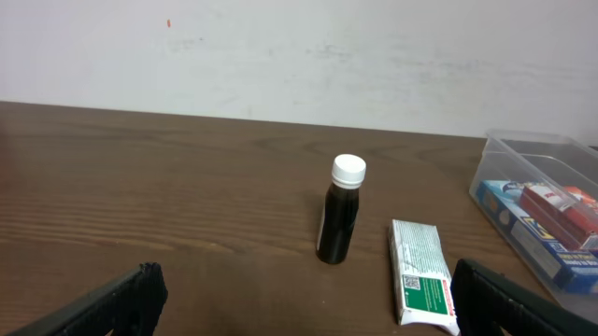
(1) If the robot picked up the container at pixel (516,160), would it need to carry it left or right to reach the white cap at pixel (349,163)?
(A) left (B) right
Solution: A
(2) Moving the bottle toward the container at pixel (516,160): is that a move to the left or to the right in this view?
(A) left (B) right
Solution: B
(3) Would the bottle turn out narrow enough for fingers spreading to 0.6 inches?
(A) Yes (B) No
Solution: B
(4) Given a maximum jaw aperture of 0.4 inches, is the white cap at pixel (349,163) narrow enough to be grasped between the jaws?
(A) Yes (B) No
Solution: B
